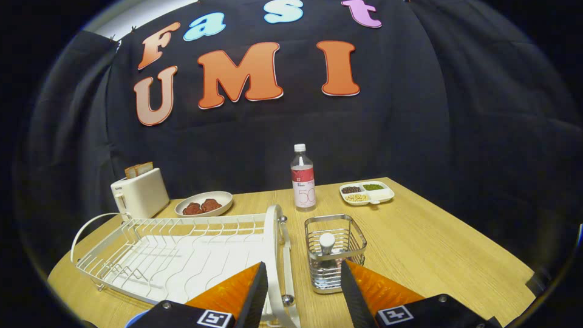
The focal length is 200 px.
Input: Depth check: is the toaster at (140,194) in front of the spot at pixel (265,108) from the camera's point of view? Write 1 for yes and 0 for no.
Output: 1
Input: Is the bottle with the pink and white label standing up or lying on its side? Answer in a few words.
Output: Standing upright
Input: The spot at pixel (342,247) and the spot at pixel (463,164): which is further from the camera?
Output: The spot at pixel (463,164).
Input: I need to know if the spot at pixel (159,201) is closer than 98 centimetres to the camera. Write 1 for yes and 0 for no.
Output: 1
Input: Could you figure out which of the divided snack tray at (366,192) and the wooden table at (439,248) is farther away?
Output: The divided snack tray.
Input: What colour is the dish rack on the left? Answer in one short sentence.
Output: The dish rack is white.
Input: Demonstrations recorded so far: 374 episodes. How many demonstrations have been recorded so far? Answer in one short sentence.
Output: So far, 374 episodes have been recorded.
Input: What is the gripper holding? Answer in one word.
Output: Nothing
